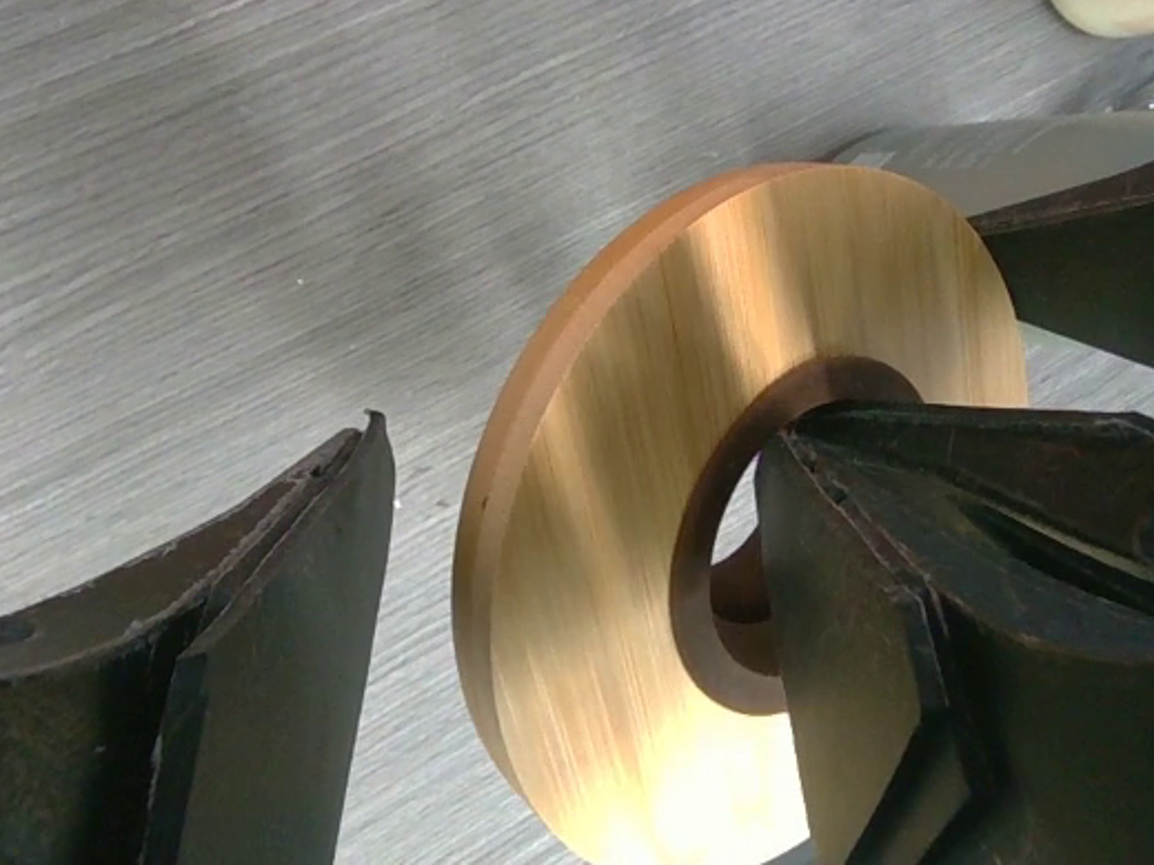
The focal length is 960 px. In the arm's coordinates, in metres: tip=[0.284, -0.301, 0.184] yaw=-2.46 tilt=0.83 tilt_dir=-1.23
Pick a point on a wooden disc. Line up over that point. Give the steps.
Wooden disc: at (797, 289)
Where the gripper would land: (578, 452)
Gap right in the image ≈ 0.029 m
Gap up in the image ≈ 0.027 m
Image right, in the arm's axes = (cos(yaw), sin(yaw)) = (cos(-2.46), sin(-2.46)) = (-0.777, -0.630)
Image up, in the arm's axes = (-sin(yaw), cos(yaw)) = (0.630, -0.777)
Move = gap right × image right + gap up × image up = 0.029 × (-0.777, -0.630) + 0.027 × (0.630, -0.777) = (-0.006, -0.039) m
Target = tip + move = (0.284, -0.301) + (-0.006, -0.039) = (0.278, -0.340) m
Distance to move = √((-0.006)² + (-0.039)²) = 0.039 m
Lined up to begin with (within 0.02 m)? 0.039 ≥ 0.02, so no
